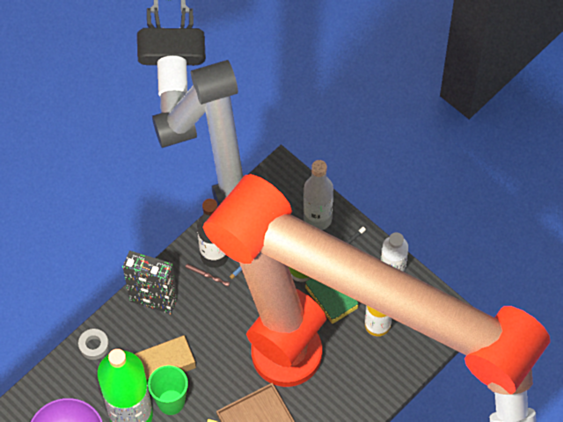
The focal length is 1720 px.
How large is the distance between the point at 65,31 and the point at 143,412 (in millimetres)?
1841

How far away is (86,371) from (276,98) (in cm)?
151.5

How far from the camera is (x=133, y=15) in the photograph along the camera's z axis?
494.7 centimetres

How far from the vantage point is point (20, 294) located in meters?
4.551

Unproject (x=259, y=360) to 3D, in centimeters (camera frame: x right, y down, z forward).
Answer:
(-4.4, 30.3, 347.0)

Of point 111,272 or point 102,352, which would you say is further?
point 111,272

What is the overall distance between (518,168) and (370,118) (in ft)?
1.420

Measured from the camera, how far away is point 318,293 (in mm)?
3547

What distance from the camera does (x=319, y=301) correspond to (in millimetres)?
3539

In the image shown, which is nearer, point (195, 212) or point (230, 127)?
point (230, 127)

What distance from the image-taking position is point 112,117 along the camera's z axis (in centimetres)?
479.4

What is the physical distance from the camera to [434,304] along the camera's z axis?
307.7 cm

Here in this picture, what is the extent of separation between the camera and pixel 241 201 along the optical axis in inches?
119.21

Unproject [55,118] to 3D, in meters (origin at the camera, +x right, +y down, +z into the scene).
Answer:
(-0.631, -0.259, 4.794)

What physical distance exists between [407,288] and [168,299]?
61.7 cm

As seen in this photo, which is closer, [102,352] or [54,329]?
[102,352]

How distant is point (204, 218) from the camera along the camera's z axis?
11.297ft

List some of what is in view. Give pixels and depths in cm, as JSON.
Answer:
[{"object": "sponge", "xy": [331, 300], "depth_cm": 354.0}]
